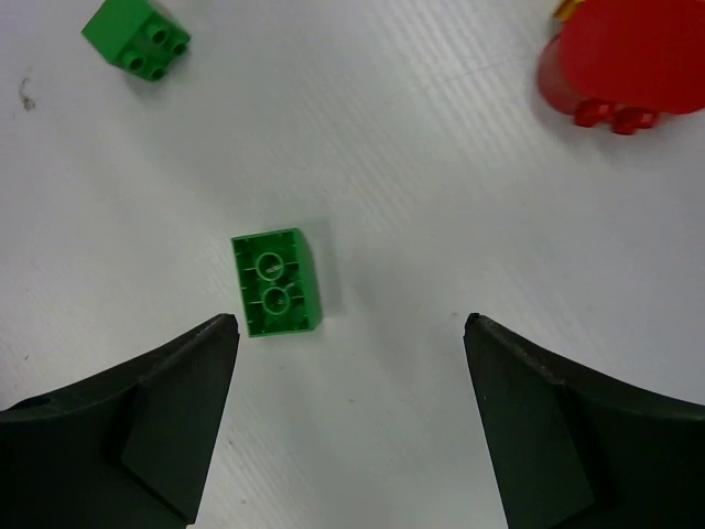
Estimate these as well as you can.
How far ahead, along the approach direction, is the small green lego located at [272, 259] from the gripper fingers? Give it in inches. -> 2.0 inches.
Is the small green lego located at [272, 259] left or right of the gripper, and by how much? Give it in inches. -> Left by 1.4 inches.
